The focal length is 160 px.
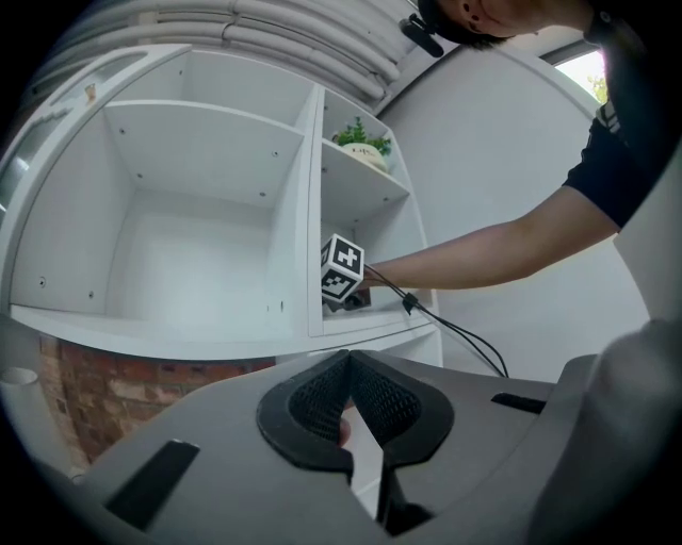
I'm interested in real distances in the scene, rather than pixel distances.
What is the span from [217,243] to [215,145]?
8.29 inches

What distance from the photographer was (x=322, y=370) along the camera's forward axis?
0.079 m

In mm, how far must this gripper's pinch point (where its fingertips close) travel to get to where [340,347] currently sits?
77

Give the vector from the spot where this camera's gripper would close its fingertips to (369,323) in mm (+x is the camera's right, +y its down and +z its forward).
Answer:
(24, 15, 94)

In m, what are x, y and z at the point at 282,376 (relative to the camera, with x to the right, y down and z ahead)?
(-0.032, 0.055, 0.072)

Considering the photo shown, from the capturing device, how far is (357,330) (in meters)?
0.191

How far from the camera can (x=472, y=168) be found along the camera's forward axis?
52.6 cm

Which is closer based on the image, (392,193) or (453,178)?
(392,193)

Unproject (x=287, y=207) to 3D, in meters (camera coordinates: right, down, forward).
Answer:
(-0.090, -0.101, 0.235)

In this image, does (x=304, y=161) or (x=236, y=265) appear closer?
(x=304, y=161)

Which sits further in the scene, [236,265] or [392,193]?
[392,193]

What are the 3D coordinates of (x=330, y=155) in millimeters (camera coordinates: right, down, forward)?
(-26, -219, 267)

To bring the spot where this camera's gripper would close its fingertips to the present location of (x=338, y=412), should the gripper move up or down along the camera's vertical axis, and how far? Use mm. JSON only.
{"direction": "down", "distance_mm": 40}

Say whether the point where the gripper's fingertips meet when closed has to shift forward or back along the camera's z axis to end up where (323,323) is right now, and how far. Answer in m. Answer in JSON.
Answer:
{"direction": "forward", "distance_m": 0.059}

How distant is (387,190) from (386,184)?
0.021 m

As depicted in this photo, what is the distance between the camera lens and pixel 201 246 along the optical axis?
29.4 cm

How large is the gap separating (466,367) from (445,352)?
0.103 metres

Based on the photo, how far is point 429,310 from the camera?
0.308m

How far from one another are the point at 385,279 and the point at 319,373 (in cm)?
21.2

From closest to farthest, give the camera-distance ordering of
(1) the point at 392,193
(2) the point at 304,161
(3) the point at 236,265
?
(2) the point at 304,161
(3) the point at 236,265
(1) the point at 392,193

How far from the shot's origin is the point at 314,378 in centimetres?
7.2

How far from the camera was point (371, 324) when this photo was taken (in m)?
0.205

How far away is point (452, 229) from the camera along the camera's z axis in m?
0.608

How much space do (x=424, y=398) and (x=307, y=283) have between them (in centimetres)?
14.4

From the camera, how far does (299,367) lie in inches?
3.27

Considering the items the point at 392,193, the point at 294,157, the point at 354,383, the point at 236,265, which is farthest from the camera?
the point at 392,193

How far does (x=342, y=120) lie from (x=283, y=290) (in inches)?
22.52
